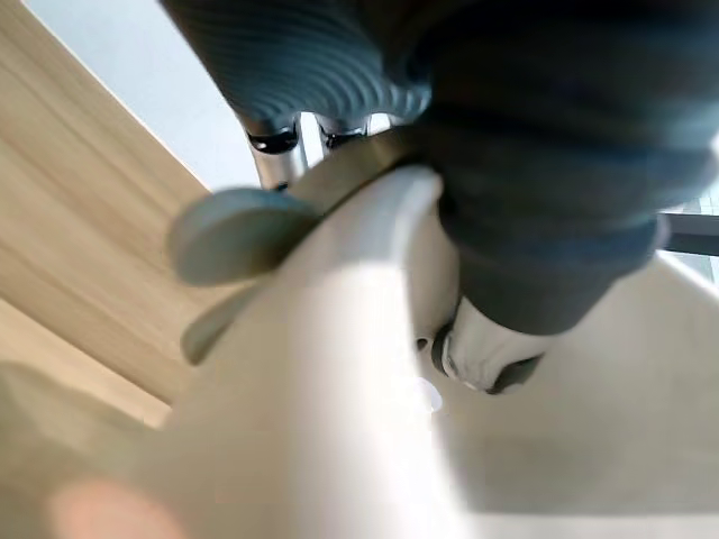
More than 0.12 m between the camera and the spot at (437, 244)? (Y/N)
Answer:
N
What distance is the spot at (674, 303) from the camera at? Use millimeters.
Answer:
Close to 78 mm.
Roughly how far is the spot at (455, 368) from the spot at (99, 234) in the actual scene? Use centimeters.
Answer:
Roughly 10.2 cm.
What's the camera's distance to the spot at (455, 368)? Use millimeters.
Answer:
Around 84 mm.
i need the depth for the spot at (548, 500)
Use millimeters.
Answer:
About 76 mm.
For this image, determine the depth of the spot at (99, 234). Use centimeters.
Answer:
9.3 cm or so.
